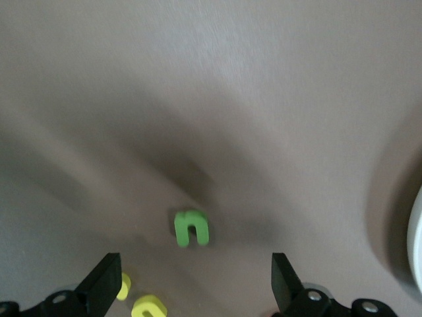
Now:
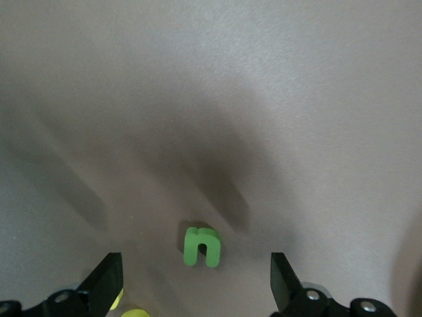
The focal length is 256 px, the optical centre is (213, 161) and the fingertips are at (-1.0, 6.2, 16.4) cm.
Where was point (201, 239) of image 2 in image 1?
[189, 221]
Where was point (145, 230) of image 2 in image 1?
[138, 219]
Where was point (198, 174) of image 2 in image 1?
[183, 166]
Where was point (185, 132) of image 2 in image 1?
[168, 129]
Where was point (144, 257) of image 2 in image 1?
[141, 246]
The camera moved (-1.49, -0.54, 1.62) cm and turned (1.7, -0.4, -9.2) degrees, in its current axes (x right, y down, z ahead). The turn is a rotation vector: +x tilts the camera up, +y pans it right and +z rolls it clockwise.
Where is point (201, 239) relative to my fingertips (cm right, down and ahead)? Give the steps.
In image 1: (189, 221)
Lens distortion: small
Without the rotation = (189, 221) rotated by (-1.7, 0.4, 9.2) degrees = (181, 224)
Parallax in x = 181 - 201 = -20 px
Pixels from centre = 181 - 213 = -32 px
Depth = (focal length * move right - pixels from centre * move ahead) / parallax = (256 * (-1.49) - (-32) * 1.62) / (-20) = (-381.44 - (-51.84)) / (-20) = -329.6 / (-20) = 16.5 cm
Right of the camera = (x - centre x) * depth / focal length = (201 - 213) * 16.5 / 256 = -0.8 cm
Down from the camera = (y - centre y) * depth / focal length = (239 - 161) * 16.5 / 256 = 5.0 cm
Offset = (right, down, depth) - fingertips = (-0.8, 5.0, 16.5) - (-1.0, 6.2, 16.4) = (0.2, -1.2, 0.1) cm
Between the fingers? maybe
